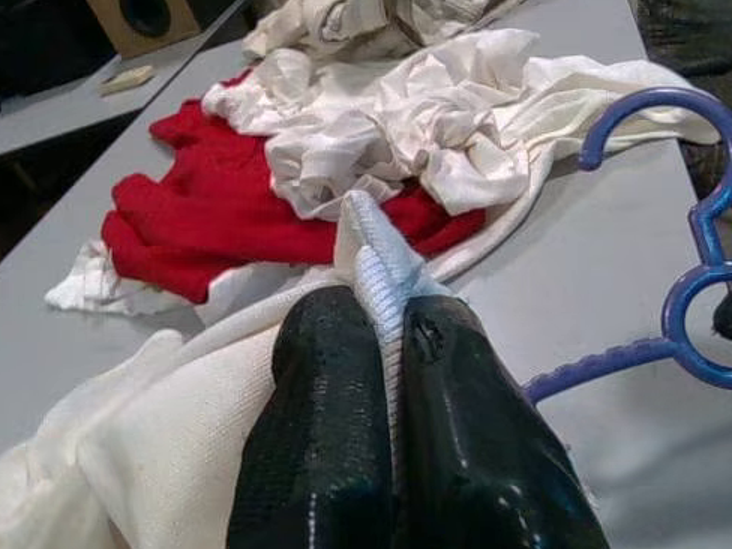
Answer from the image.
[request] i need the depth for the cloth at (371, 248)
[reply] 9.3 cm from the camera.
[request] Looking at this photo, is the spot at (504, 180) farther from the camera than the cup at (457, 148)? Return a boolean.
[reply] I don't see the cup anywhere in the frame.
